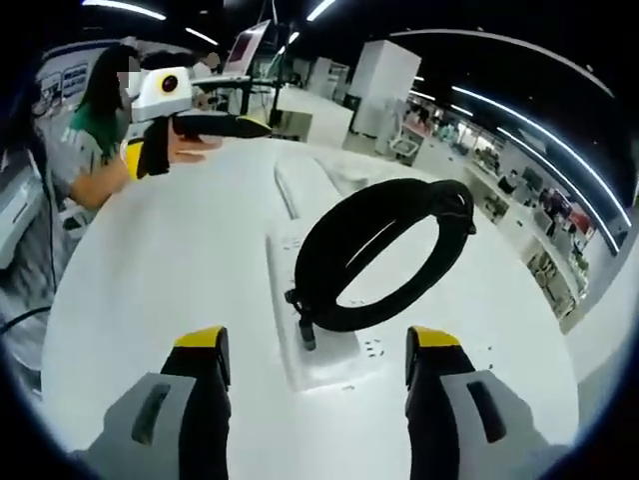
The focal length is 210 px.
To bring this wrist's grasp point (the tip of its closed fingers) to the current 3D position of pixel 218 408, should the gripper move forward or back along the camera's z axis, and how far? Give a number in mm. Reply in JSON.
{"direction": "back", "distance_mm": 72}

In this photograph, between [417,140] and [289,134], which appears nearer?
[289,134]

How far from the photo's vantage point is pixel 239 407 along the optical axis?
0.407ft

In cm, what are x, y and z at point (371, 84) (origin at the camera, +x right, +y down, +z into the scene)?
(109.3, -314.7, 335.4)

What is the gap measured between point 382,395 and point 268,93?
2.096 metres

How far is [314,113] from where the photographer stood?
1802 mm

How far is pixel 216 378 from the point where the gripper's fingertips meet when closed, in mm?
82

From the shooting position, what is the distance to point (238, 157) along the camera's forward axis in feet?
1.475

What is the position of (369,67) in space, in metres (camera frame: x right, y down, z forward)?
(1.082, -3.590, 3.236)

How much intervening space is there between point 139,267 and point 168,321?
3.47 inches

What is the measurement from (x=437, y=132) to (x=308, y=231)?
4.270 m

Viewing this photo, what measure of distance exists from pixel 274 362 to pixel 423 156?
301.2 centimetres

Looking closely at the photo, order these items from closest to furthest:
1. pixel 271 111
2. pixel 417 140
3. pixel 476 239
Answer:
pixel 476 239 → pixel 271 111 → pixel 417 140

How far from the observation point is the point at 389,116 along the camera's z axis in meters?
3.152

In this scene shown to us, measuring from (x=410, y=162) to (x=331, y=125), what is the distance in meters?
1.497

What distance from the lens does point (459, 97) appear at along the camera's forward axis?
3.099 metres

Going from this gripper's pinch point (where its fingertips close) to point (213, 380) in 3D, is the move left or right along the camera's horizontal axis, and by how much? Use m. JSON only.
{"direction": "left", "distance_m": 0.053}

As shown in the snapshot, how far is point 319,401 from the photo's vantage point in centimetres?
14.6

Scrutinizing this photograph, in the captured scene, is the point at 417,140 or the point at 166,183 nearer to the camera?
the point at 166,183

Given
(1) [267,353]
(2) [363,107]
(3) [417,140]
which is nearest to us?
(1) [267,353]

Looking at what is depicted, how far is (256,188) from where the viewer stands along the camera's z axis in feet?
1.198

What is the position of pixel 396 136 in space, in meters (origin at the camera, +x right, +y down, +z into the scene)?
(1.178, -1.538, 2.743)

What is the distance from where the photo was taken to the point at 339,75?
4.101 meters

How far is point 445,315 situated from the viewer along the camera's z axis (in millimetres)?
251

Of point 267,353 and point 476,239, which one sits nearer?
point 267,353

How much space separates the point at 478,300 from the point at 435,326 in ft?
0.487

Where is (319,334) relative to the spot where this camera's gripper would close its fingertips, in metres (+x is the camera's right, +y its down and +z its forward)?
(-0.010, 0.025, 0.039)
